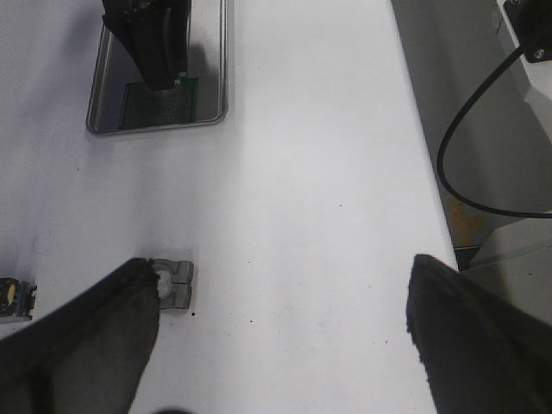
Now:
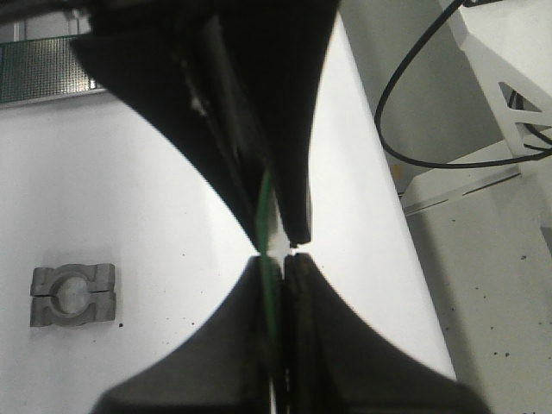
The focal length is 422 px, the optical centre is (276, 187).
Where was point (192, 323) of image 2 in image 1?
[251, 321]
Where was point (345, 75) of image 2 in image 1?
[407, 119]
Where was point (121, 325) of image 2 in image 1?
[193, 314]
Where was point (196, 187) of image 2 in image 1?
[265, 206]
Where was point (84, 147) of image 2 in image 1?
[182, 167]
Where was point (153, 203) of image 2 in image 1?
[229, 216]
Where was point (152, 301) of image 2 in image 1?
[219, 297]
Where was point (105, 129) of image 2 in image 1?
[199, 154]
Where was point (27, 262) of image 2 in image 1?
[128, 254]
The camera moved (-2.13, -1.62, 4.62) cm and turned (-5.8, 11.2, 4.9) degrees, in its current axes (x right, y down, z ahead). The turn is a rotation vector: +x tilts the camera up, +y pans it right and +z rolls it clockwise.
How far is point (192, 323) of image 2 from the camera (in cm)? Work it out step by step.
Same point in image 1: (251, 321)
Lens distortion: small
With the camera's turn undone = (251, 321) rotated by (5.8, -11.2, -4.9) degrees = (178, 283)
Shift in y = 283 - 323 = -40 px
Pixels from centre = 283 - 187 = 96 px
Depth = (focal length * move down - pixels from centre * move ahead) / shift = (422 * (-1.62) - 96 * 4.62) / (-40) = (-683.64 - 443.52) / (-40) = -1127.16 / (-40) = 28.2 cm
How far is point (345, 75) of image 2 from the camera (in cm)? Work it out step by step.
Same point in image 1: (407, 119)
Lens distortion: small
With the camera's turn undone = (407, 119) rotated by (5.8, -11.2, -4.9) degrees = (315, 70)
Shift in x = 315 - 345 = -30 px
Pixels from centre = 315 - 276 = 39 px
Depth = (focal length * move right - pixels from centre * move ahead) / shift = (422 * (-2.13) - 39 * 4.62) / (-30) = (-898.86 - 180.18) / (-30) = -1079.04 / (-30) = 36.0 cm
